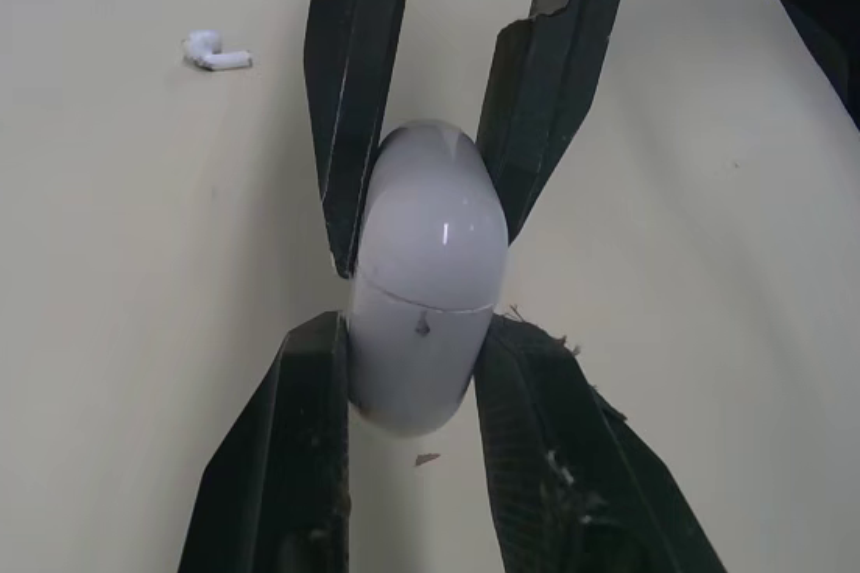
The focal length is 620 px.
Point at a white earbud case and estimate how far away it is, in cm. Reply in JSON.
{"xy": [427, 281], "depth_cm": 7.7}
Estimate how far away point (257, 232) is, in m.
0.214
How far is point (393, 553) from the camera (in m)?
0.150
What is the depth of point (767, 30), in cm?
27.9
